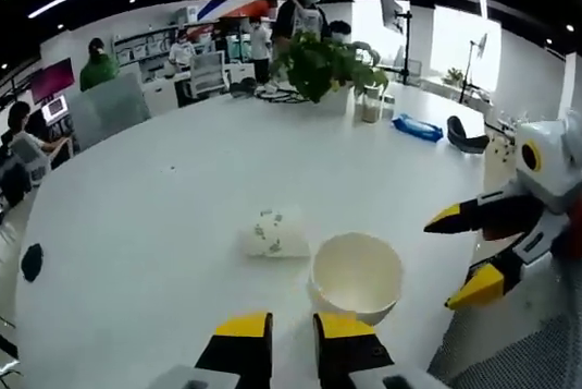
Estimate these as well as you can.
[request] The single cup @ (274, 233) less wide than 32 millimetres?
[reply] Nope
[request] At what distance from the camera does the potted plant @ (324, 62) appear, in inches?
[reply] That's 23.2 inches.
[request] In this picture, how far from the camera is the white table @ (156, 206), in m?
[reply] It's 0.382 metres away.
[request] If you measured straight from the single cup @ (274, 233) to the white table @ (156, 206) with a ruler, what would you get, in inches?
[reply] It comes to 10.5 inches.
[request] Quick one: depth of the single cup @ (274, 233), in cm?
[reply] Depth: 26.4 centimetres.
